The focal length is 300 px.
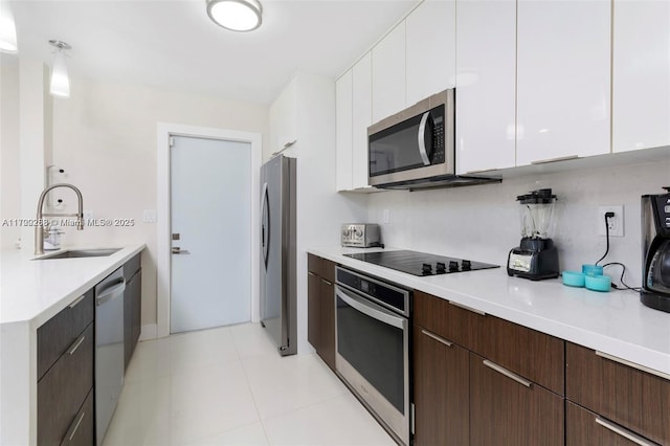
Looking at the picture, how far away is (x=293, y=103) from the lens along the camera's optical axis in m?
2.60

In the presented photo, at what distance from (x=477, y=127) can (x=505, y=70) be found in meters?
0.24

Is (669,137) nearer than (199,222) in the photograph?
Yes

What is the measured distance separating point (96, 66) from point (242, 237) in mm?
1875

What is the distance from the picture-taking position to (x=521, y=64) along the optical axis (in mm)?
1196

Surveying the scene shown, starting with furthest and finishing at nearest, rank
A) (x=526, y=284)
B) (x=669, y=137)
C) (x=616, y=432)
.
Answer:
(x=526, y=284) → (x=669, y=137) → (x=616, y=432)

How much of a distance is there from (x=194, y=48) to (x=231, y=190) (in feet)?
4.47

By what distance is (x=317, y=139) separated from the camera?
259 cm

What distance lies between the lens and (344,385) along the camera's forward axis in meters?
2.08

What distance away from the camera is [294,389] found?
6.67 feet

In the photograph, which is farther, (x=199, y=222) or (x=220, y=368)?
(x=199, y=222)

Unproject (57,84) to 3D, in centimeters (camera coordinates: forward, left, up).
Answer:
(206, 190, 95)

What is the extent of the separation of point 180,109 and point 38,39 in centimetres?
104

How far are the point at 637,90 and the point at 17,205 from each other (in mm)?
3749

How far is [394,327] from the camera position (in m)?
1.46

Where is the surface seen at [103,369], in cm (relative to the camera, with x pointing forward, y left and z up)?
(146, 112, -71)

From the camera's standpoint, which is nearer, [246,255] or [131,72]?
[131,72]

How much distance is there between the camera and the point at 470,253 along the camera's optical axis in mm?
1819

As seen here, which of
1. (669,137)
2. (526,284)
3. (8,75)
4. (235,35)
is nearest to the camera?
(669,137)

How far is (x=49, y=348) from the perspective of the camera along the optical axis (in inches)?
36.8

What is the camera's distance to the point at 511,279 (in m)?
1.34

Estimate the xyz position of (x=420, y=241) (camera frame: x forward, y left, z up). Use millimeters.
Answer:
(2217, -628, -135)

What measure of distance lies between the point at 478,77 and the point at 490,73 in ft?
0.19
